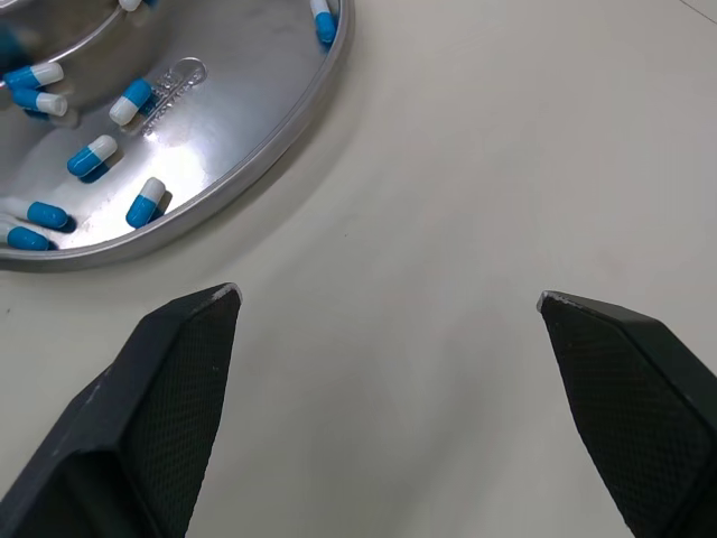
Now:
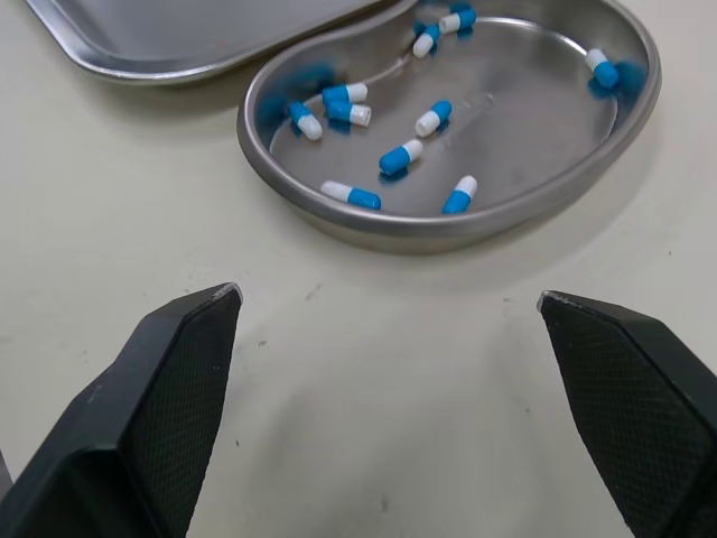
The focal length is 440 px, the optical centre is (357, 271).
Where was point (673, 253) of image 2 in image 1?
[352, 235]
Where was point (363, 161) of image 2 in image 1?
[57, 161]
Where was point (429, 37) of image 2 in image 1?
out of view
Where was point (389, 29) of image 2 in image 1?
out of view
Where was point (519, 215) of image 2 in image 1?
[167, 234]
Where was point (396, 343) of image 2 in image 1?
[77, 358]
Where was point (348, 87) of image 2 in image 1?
[35, 70]
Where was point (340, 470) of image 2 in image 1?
hidden
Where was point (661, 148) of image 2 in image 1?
[370, 114]
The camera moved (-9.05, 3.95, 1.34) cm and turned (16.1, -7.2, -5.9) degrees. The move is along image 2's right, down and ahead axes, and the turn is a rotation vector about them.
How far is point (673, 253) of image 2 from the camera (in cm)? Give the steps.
Match in image 1: (352, 235)
Lens distortion: small
Without the rotation = (352, 235) rotated by (-16.1, 7.2, 5.9) degrees = (405, 363)
Shift in x = 405 - 673 = -268 px
Pixels from centre = 405 - 357 = 48 px
Depth = (focal length * move right - pixels from centre * move ahead) / shift = (440 * (-9.05) - 48 * 1.34) / (-268) = (-3982 - 64.32) / (-268) = -4046.32 / (-268) = 15.1 cm
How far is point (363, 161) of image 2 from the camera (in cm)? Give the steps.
Match in image 1: (57, 161)
Lens distortion: small
Without the rotation = (57, 161) rotated by (-16.1, 7.2, 5.9) degrees = (146, 266)
Shift in x = 146 - 363 = -217 px
Pixels from centre = 146 - 357 = -211 px
Depth = (focal length * move right - pixels from centre * move ahead) / shift = (440 * (-9.05) - (-211) * 1.34) / (-217) = (-3982 - (-282.74)) / (-217) = -3699.26 / (-217) = 17.0 cm
